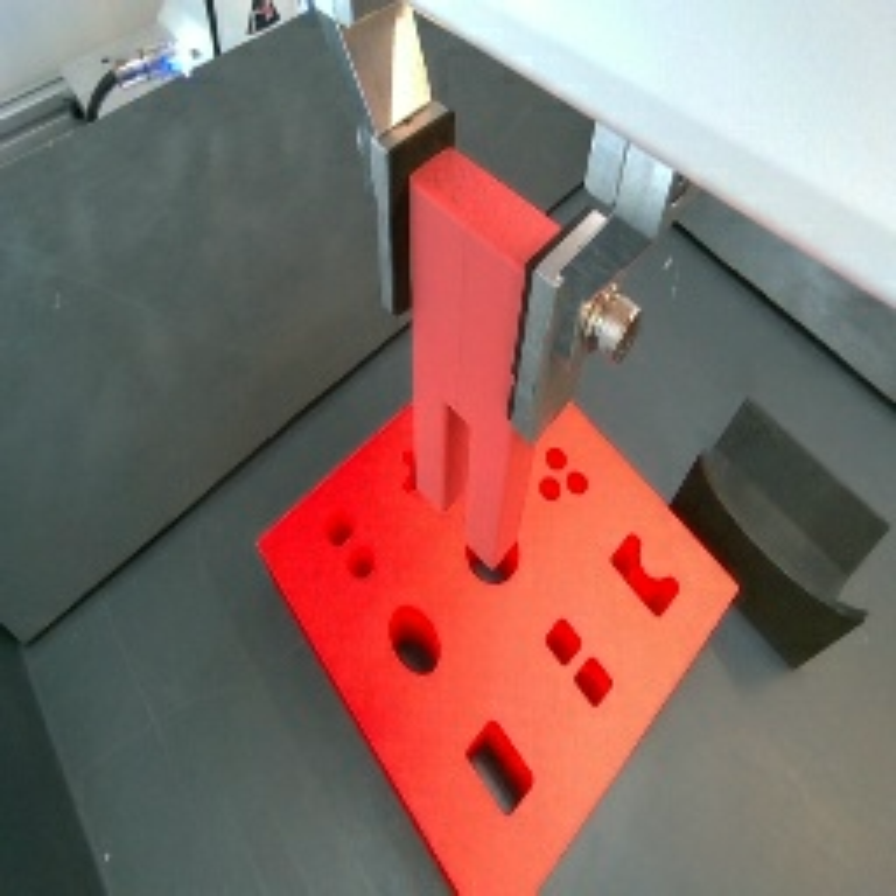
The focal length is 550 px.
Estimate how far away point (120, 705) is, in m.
0.367
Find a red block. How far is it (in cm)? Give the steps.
Position in the image: (509, 649)
Opposite edges: (369, 740), (649, 486)
Size in pixels = sqrt((649 - 369)**2 + (740 - 486)**2) = 378 px
True size ~ 22.9 cm
Depth = focal length * true size / size in pixels = 550 * 22.9 / 378 = 33.3 cm
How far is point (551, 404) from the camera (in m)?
0.134
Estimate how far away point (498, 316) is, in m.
0.128
